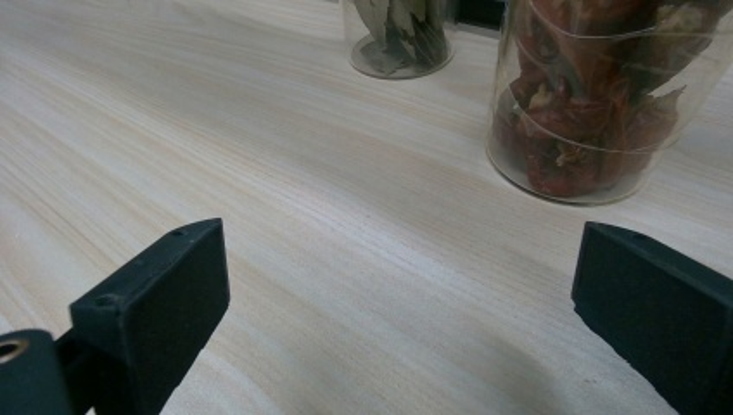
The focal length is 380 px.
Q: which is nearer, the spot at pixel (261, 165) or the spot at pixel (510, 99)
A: the spot at pixel (510, 99)
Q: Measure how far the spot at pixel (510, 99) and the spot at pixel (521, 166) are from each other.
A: 2.7 centimetres
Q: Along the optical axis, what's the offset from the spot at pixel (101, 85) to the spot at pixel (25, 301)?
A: -10.2 centimetres
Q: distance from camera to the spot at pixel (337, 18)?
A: 26.8 centimetres
